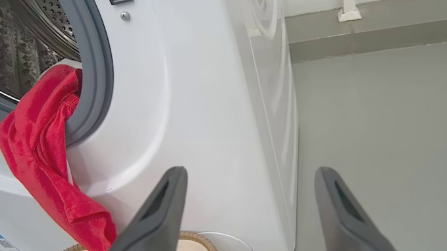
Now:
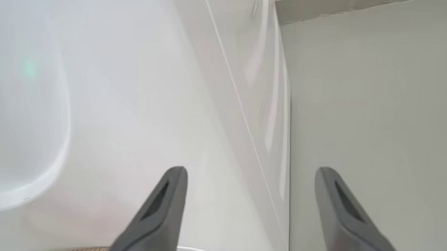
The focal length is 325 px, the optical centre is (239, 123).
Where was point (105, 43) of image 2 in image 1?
[198, 88]
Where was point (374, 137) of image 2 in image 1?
[368, 161]
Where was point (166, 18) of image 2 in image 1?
[237, 78]
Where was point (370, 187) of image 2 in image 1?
[362, 201]
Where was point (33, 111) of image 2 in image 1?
[131, 126]
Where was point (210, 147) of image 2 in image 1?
[251, 155]
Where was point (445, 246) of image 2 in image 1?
[419, 247]
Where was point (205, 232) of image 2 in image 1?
[236, 221]
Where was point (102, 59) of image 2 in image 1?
[193, 97]
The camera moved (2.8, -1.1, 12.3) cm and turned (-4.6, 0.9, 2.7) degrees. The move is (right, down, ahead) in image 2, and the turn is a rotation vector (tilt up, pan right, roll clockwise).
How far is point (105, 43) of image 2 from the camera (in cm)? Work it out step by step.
Same point in image 1: (198, 88)
Lens distortion: small
Without the rotation = (198, 88) rotated by (4.6, -0.9, -2.7) degrees = (190, 63)
Disparity in x = 190 - 105 = 85 px
Pixels from centre = 190 - 239 = -49 px
Depth = (focal length * move right - pixels from centre * move ahead) / disparity = (325 * 2.8 - (-49) * 12.3) / 85 = (910 - (-602.7)) / 85 = 1512.7 / 85 = 17.8 cm
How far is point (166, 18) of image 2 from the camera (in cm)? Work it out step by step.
Same point in image 1: (237, 78)
Lens distortion: small
Without the rotation = (237, 78) rotated by (4.6, -0.9, -2.7) degrees = (229, 51)
Disparity in x = 229 - 166 = 63 px
Pixels from centre = 229 - 239 = -10 px
Depth = (focal length * move right - pixels from centre * move ahead) / disparity = (325 * 2.8 - (-10) * 12.3) / 63 = (910 - (-123)) / 63 = 1033 / 63 = 16.4 cm
